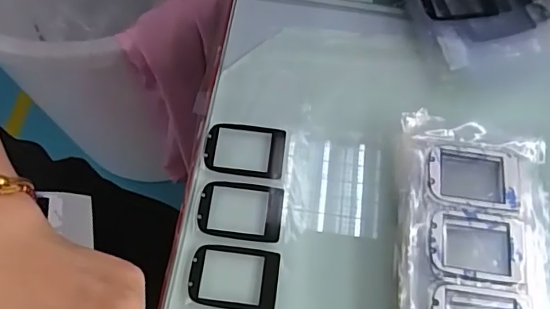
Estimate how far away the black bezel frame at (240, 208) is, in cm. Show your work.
Edges: (198, 206), (281, 216)
Actual span ≈ 5.1 cm
Span in the image = sqrt((281 - 198)^2 + (216 - 206)^2) = 84 px
Focal length ≈ 510 px
Depth = focal length * actual span / span in the image = 510 * 5.1 / 84 = 31.0 cm
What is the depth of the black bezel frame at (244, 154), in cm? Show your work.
Edges: (205, 145), (284, 155)
Actual span ≈ 5.2 cm
Span in the image = sqrt((284 - 205)^2 + (155 - 145)^2) = 80 px
Depth = focal length * actual span / span in the image = 510 * 5.2 / 80 = 33.1 cm
